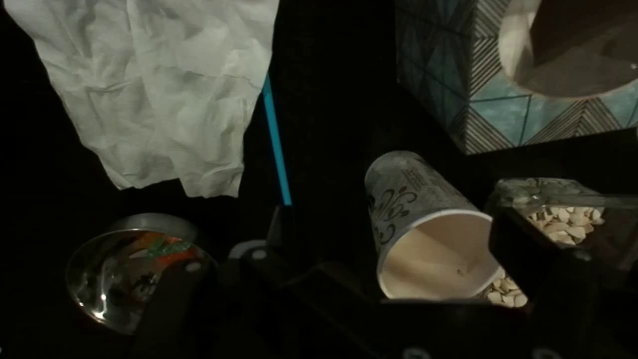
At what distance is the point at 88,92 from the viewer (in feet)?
0.874

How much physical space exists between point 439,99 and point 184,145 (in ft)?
0.611

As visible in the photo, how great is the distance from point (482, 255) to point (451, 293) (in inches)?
1.42

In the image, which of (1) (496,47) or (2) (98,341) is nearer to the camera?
(1) (496,47)

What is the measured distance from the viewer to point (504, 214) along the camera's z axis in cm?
14.7

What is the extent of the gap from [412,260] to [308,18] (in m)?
0.196

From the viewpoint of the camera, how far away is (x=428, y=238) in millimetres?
295

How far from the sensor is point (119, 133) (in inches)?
11.23

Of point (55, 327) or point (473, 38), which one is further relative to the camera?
point (55, 327)

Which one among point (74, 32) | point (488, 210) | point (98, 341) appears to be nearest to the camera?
point (74, 32)

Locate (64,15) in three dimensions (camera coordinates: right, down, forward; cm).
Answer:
(-16.6, -10.7, 23.7)

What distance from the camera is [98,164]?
0.991ft

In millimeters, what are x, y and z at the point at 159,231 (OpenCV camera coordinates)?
(-119, 37, 270)

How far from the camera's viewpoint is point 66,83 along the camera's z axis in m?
0.261

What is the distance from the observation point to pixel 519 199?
0.326m

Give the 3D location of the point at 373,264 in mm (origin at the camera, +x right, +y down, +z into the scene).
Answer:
(56, 90, 393)

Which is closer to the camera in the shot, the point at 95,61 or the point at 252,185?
the point at 95,61

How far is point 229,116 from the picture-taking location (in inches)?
10.81

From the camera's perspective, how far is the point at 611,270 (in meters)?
0.116

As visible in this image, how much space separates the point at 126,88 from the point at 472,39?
23.6 centimetres

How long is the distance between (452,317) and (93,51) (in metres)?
0.279

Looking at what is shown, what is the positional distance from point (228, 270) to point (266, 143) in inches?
8.03

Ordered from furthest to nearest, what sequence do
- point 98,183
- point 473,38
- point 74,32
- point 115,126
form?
point 98,183 > point 115,126 > point 74,32 > point 473,38
